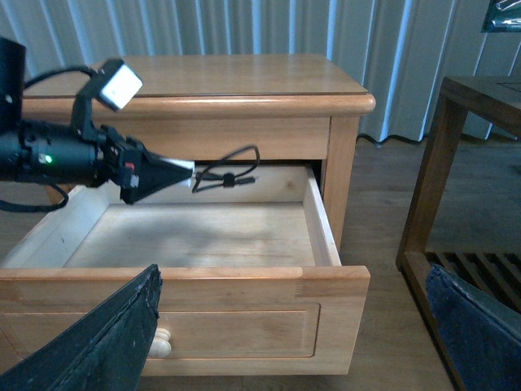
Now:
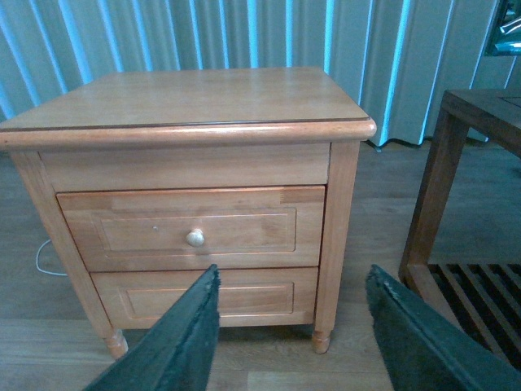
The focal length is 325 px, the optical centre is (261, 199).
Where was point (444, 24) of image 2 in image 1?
[446, 20]
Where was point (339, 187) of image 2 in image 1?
[338, 163]
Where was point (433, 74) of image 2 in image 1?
[434, 71]
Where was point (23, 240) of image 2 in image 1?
[24, 225]
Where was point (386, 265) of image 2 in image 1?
[384, 254]
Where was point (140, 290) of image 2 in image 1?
hidden
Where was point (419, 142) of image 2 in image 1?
[419, 139]
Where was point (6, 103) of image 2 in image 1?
hidden
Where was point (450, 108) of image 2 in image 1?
[448, 93]
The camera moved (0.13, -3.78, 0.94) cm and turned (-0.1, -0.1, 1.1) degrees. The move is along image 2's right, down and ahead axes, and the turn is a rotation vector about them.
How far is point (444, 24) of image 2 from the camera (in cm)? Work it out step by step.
Match in image 1: (446, 20)
Lens distortion: small
Without the rotation = (446, 20) rotated by (0.1, 0.1, -1.1) degrees = (443, 16)
Disparity in y = 16 - 24 = -8 px, too small to triangulate
Depth ≈ 133.2 cm
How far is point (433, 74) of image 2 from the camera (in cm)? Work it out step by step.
Match in image 1: (434, 71)
Lens distortion: small
Without the rotation = (434, 71) rotated by (0.1, 0.1, -1.1) degrees = (432, 67)
Disparity in y = 67 - 74 = -7 px, too small to triangulate
Depth ≈ 144.2 cm
